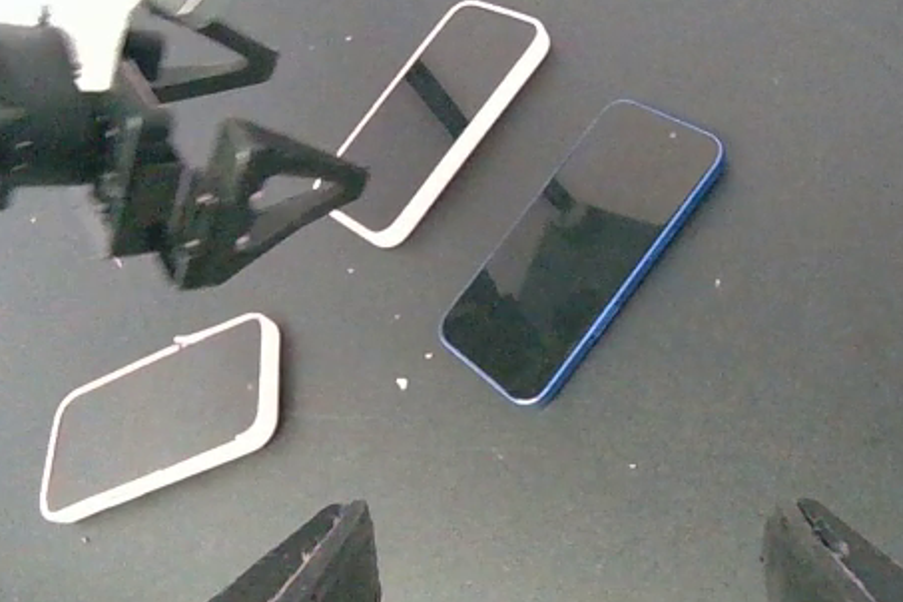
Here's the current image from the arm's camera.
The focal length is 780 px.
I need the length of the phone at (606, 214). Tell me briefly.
Roughly 0.148 meters.
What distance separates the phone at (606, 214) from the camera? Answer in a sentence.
It's 0.356 meters away.
